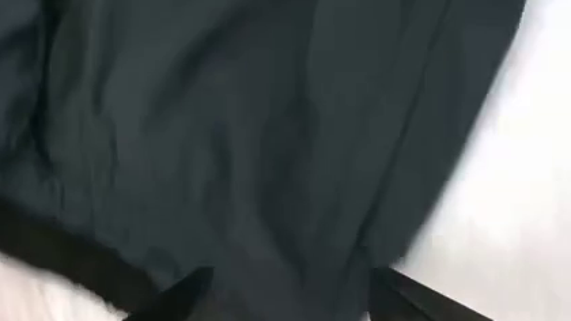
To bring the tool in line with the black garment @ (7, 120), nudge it left.
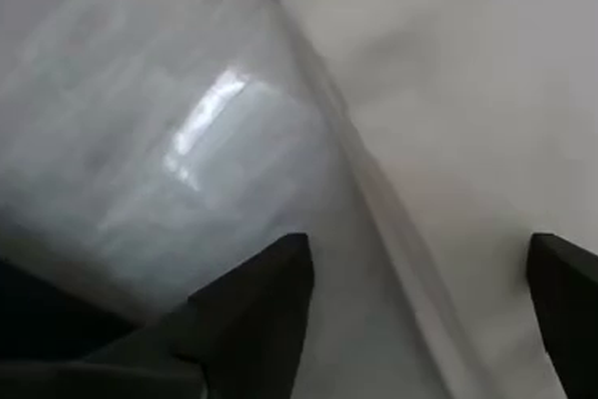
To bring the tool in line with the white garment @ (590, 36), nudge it right.
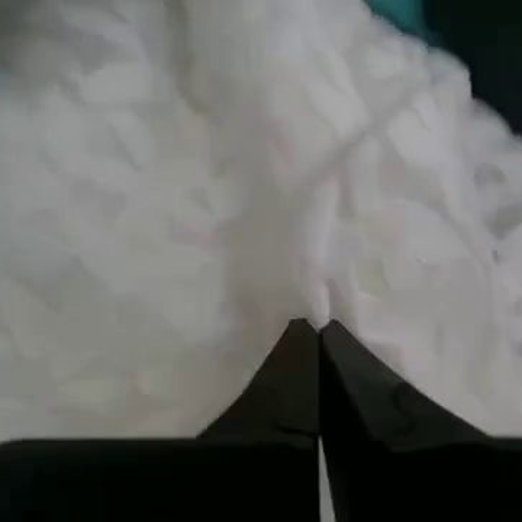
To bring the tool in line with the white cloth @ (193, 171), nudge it left.
